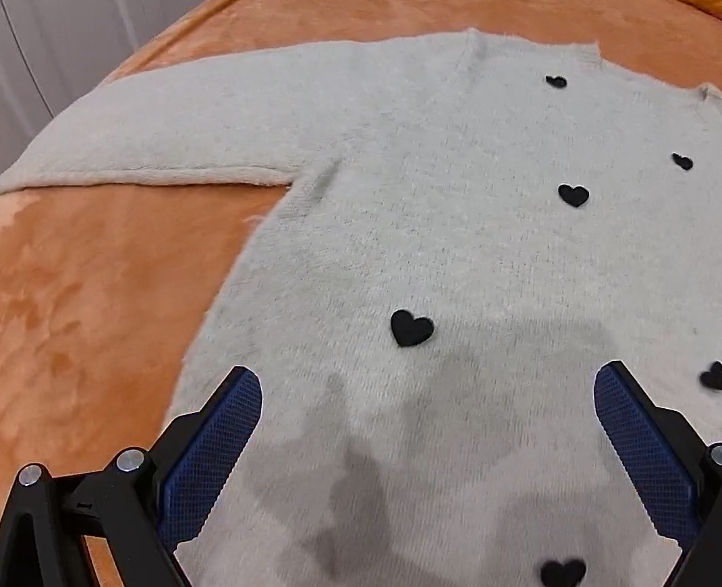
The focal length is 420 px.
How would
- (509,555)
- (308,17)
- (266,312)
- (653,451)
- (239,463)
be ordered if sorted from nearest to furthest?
(653,451)
(509,555)
(239,463)
(266,312)
(308,17)

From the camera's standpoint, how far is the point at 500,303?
0.610ft

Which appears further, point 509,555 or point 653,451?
point 509,555

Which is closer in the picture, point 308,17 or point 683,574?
point 683,574

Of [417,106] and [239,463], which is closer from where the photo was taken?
[239,463]

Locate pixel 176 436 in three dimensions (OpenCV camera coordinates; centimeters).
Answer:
(-4.2, 3.2, 8.4)

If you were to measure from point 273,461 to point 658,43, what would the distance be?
597 millimetres

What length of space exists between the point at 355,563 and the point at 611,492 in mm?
106

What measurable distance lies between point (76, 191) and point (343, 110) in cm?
21.4

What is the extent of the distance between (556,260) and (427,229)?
6.8 centimetres

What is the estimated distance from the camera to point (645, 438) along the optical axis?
72 mm

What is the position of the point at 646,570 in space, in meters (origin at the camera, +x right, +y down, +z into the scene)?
(0.111, 0.122, 0.116)

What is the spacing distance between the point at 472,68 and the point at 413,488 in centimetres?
29.4

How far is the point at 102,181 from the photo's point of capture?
0.26 meters

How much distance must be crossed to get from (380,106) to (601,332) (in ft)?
0.66

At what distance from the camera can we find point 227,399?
3.87 inches

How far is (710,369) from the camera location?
15.4 cm

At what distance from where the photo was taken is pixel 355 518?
0.14 m

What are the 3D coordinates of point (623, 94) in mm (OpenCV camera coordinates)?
(214, -165, 270)

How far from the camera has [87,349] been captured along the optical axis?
197 mm

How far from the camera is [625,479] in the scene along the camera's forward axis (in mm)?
138

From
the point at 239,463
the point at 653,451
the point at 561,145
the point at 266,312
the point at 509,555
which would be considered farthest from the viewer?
the point at 561,145

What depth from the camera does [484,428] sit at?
0.519 ft
